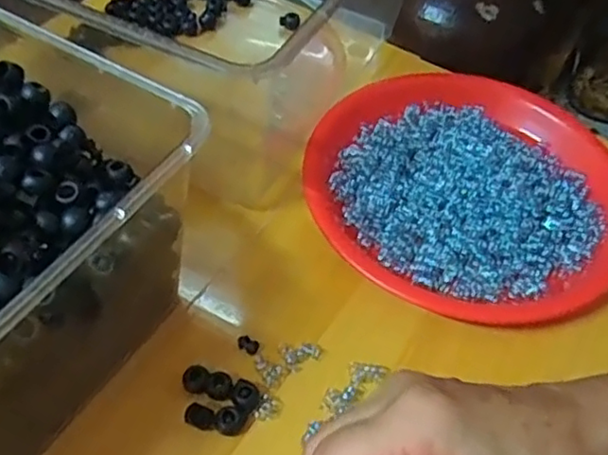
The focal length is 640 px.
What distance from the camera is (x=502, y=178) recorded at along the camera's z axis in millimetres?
449

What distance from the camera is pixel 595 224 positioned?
1.452 ft

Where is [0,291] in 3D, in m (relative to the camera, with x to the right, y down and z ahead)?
(-0.121, 0.026, 0.258)

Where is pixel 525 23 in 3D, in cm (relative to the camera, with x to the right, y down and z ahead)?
(39.1, -36.1, 112.2)

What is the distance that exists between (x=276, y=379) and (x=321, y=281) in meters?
0.08

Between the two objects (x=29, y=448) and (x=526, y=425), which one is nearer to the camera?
(x=526, y=425)

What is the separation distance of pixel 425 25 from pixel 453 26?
0.154 feet

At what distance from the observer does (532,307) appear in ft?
1.29

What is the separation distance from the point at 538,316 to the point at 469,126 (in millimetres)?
171

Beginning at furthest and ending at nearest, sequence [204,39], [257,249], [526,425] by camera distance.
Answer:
[204,39] → [257,249] → [526,425]

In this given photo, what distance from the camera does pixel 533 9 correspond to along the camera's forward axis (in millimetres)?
1093

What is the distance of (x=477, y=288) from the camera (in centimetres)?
40.7

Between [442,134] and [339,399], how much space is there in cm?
22.6

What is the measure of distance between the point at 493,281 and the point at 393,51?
0.861 ft

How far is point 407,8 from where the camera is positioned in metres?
1.03

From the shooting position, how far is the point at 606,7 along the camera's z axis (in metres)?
1.09

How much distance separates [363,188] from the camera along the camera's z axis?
17.66 inches

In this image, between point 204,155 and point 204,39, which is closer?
point 204,155

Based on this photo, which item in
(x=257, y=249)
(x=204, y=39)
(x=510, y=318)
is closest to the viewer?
(x=510, y=318)

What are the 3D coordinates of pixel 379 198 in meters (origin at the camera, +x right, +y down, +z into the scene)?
(0.053, -0.020, 0.444)

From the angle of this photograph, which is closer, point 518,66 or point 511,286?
point 511,286

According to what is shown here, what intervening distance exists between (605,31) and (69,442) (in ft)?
3.75

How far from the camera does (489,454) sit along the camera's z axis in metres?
0.22
